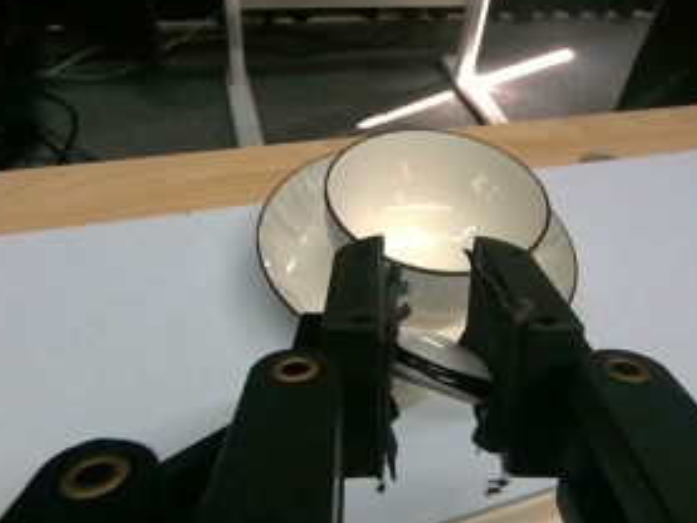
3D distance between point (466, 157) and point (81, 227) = 238 millimetres
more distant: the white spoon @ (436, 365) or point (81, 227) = point (81, 227)
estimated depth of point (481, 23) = 1754 millimetres
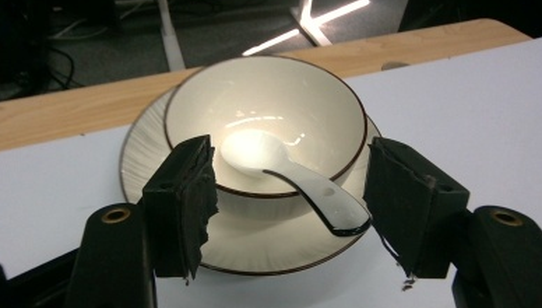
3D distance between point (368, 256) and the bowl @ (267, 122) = 112 millimetres
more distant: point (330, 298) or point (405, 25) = point (405, 25)
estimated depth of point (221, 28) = 1668 millimetres
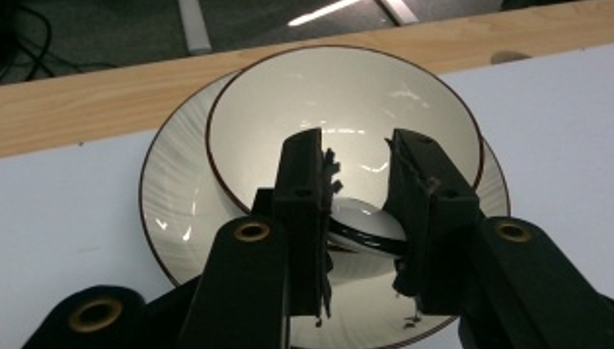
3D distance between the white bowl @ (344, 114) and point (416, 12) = 1519 millimetres
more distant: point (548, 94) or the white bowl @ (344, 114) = point (548, 94)
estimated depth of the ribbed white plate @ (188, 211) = 213 millimetres
